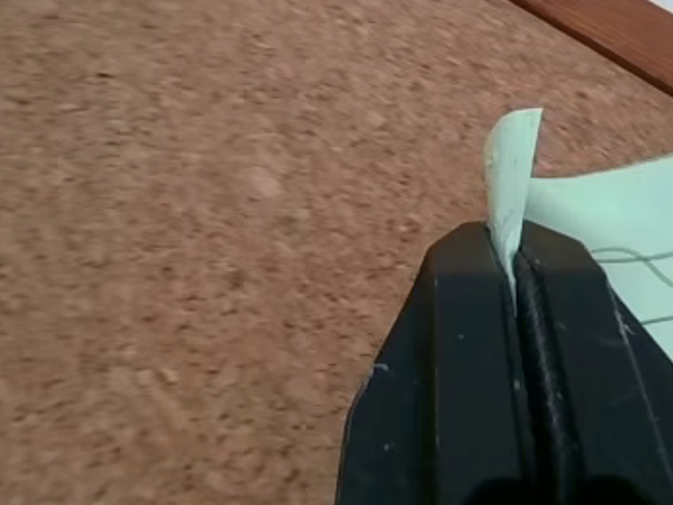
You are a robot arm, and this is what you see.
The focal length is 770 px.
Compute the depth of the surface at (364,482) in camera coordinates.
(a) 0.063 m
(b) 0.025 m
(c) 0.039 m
a

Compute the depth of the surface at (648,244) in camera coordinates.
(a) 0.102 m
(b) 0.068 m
a

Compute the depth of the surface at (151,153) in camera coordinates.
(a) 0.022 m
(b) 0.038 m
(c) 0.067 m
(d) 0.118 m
d

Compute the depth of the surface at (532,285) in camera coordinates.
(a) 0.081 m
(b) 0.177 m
a

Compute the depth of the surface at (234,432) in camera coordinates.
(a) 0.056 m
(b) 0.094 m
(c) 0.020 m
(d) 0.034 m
b

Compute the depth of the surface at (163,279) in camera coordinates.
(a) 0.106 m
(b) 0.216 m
a

